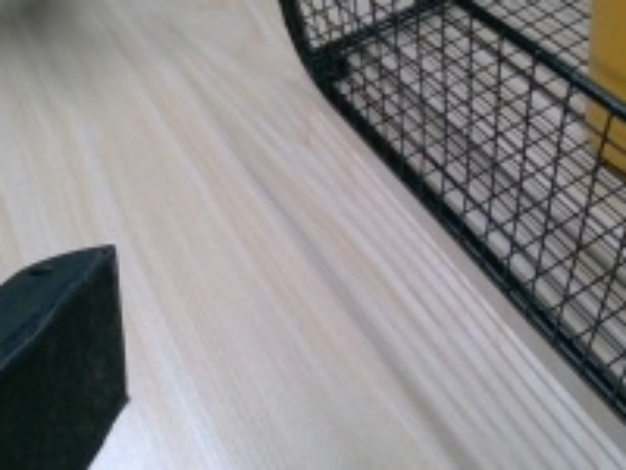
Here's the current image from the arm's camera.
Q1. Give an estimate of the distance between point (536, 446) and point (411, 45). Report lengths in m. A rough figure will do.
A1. 0.21

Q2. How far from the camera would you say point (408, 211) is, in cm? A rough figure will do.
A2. 27

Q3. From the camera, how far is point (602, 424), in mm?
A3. 207

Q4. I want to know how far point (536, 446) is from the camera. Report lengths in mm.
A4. 207

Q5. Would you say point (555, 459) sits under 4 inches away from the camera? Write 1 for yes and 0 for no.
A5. 0

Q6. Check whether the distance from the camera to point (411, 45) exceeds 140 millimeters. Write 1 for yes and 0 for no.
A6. 1

